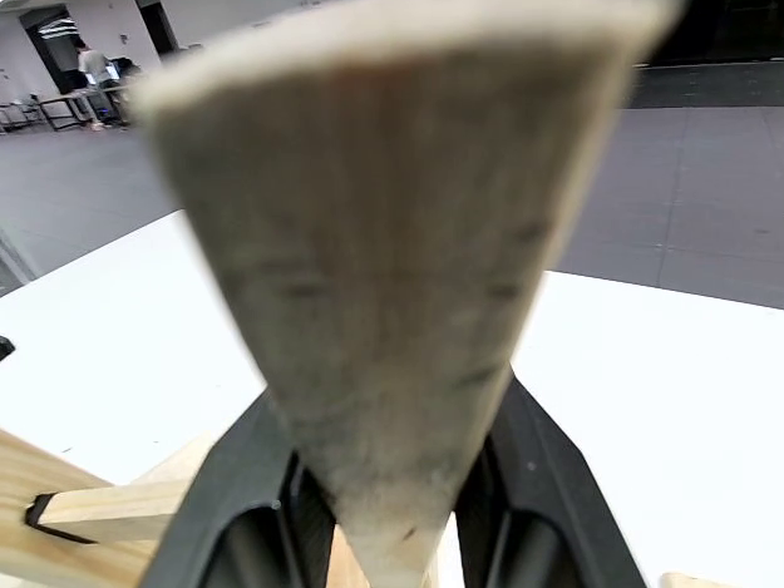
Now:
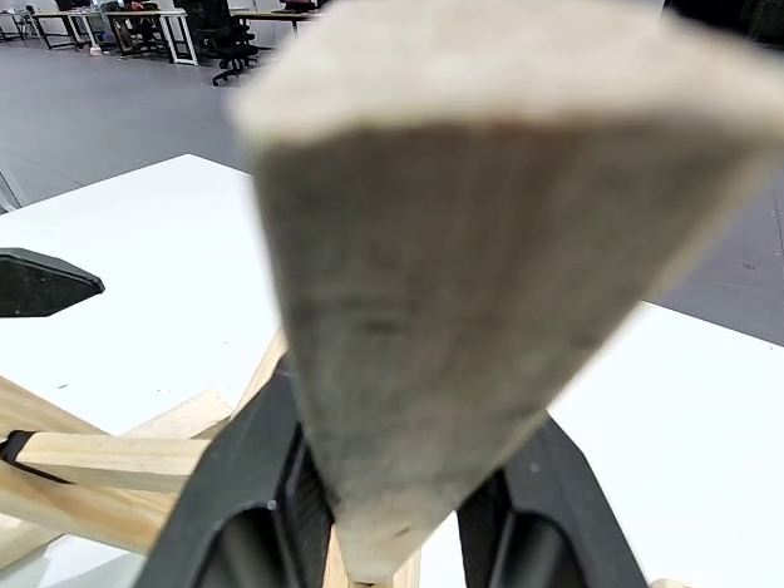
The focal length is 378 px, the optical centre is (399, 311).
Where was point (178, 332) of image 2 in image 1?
[172, 381]
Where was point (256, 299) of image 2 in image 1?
hidden
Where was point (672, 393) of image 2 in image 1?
[667, 374]
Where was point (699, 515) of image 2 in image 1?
[705, 500]
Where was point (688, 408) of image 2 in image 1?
[684, 387]
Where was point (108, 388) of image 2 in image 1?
[108, 444]
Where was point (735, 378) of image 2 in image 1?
[733, 349]
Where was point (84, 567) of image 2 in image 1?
out of view
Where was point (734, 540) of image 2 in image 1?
[745, 522]
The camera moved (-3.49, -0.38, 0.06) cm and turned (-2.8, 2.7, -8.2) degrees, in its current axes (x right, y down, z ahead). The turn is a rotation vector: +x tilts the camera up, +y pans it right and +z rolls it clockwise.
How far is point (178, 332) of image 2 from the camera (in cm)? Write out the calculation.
In image 1: (172, 381)
Lens distortion: small
Without the rotation = (172, 381) rotated by (2.8, -2.7, 8.2) degrees = (142, 329)
Shift in x = 142 - 178 = -36 px
Pixels from centre = 142 - 399 = -257 px
Depth = (focal length × move right - pixels from centre × move ahead) / shift = (378 × (-3.49) - (-257) × 0.06) / (-36) = (-1319.22 - (-15.42)) / (-36) = -1303.8 / (-36) = 36.2 cm
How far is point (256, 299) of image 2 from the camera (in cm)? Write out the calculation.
In image 1: hidden, so can't triangulate
Estimated depth ≈ 40.4 cm
